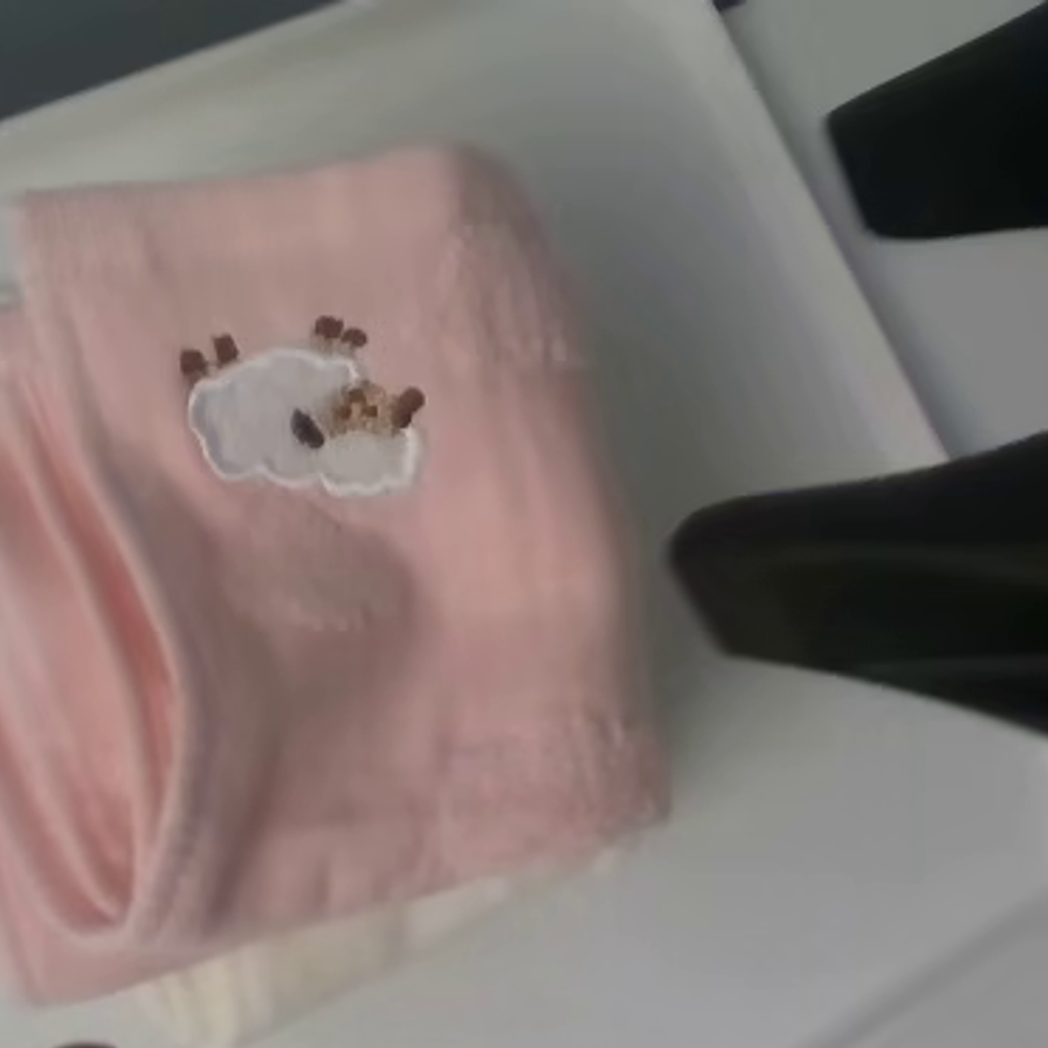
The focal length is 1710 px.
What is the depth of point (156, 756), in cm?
29.3
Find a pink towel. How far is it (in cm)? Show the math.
Location: (274, 618)
Edges: (197, 186), (322, 916)
Span in pixels = √((322 - 197)² + (916 - 186)²) = 741 px
Actual span ≈ 13.4 cm
Depth = focal length · actual span / span in pixels = 1710 · 13.4 / 741 = 30.9 cm
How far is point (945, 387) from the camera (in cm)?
44.5
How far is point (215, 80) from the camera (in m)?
0.406
